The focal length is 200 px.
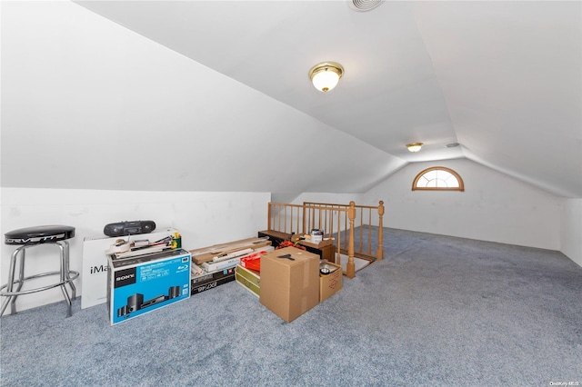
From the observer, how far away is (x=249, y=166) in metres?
3.03

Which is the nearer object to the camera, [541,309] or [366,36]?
[366,36]

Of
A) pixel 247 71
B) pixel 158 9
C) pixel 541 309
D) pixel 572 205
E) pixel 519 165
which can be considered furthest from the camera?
pixel 572 205

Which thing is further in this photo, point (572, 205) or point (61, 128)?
point (572, 205)

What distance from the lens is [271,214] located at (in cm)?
438

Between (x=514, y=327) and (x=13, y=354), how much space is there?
13.3ft

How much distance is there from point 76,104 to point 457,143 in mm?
5345

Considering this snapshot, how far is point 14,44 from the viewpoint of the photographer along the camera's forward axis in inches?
44.9

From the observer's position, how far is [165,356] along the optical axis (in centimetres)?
142

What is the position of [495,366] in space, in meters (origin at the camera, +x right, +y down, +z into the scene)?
(1.44, 1.22, 1.38)

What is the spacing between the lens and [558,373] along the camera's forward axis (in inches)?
52.5

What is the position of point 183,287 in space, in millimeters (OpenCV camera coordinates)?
(-1180, 1030, 2143)

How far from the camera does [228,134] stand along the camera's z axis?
234 centimetres

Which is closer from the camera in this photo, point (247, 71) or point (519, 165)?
point (247, 71)

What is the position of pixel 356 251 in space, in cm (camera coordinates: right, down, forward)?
(140, 123, 417)

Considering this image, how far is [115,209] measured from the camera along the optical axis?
2398 mm

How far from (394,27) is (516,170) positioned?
4141 millimetres

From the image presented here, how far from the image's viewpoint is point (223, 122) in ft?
7.11

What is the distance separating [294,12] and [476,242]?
21.1ft

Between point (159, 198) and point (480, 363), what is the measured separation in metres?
3.64

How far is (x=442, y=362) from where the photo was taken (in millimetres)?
1411

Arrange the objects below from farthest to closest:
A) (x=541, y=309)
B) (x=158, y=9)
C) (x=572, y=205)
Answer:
(x=572, y=205), (x=541, y=309), (x=158, y=9)

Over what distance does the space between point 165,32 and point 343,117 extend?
2.12m
